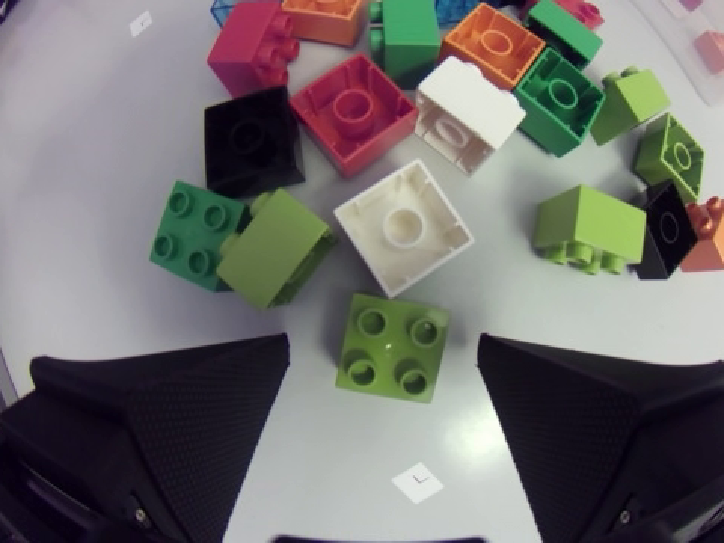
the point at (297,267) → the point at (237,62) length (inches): 2.9
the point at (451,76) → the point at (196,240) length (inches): 3.9
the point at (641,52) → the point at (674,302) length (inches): 5.8
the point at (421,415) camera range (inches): 4.8
